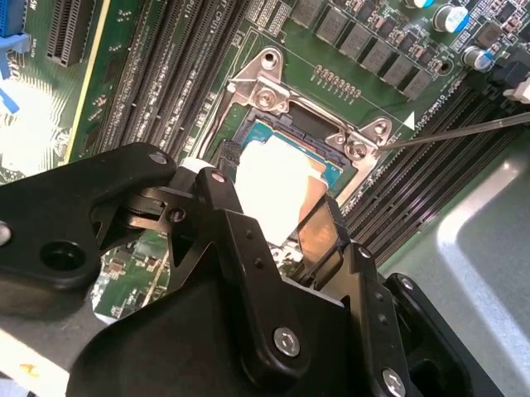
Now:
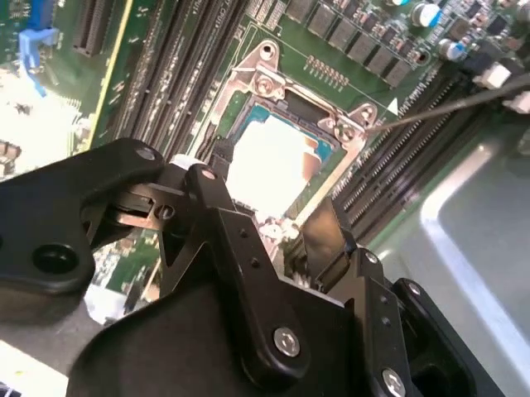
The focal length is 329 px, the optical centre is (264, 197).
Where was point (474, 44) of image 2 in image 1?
[503, 51]
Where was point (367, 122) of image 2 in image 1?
[380, 138]
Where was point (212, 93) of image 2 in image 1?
[207, 106]
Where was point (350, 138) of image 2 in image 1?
[362, 156]
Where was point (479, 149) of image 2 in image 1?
[504, 167]
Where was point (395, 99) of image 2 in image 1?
[412, 113]
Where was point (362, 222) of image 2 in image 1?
[373, 245]
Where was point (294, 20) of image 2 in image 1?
[300, 24]
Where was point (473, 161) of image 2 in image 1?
[497, 180]
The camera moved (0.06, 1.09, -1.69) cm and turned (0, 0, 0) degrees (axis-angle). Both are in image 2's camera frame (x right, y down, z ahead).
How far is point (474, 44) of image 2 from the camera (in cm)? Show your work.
Match in image 1: (503, 51)
Lens distortion: small
Corrected for the turn = (503, 51) rotated by (0, 0, 0) degrees = (503, 51)
Parallax in x = 503 − 474 = 29 px
Pixels from centre = 503 − 264 = 239 px
Depth = (focal length × move right − pixels from centre × move ahead) ÷ parallax = (329 × 0.06 − 239 × (-1.69)) ÷ 29 = (19.74 − (-403.91)) ÷ 29 = 423.65 ÷ 29 = 14.6 cm
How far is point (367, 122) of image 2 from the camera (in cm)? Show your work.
Match in image 1: (380, 138)
Lens distortion: small
Corrected for the turn = (380, 138) rotated by (0, 0, 0) degrees = (380, 138)
Parallax in y = 138 − 122 = 16 px
Pixels from centre = 138 − 197 = -59 px
Depth = (focal length × move down − pixels from centre × move ahead) ÷ parallax = (329 × 1.09 − (-59) × (-1.69)) ÷ 16 = (358.61 − 99.71) ÷ 16 = 258.9 ÷ 16 = 16.2 cm
